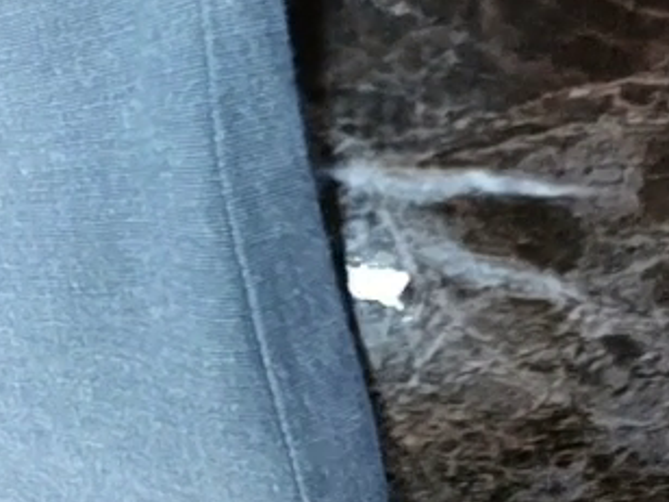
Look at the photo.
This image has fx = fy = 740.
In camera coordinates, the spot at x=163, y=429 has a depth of 9.5 centimetres.
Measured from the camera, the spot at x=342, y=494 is 8.9 centimetres away.
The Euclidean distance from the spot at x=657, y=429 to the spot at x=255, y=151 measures 5.5 centimetres.
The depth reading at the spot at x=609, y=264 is 7.5 centimetres.
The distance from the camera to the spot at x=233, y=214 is 8.3 centimetres.
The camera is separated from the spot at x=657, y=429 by 7.8 centimetres.
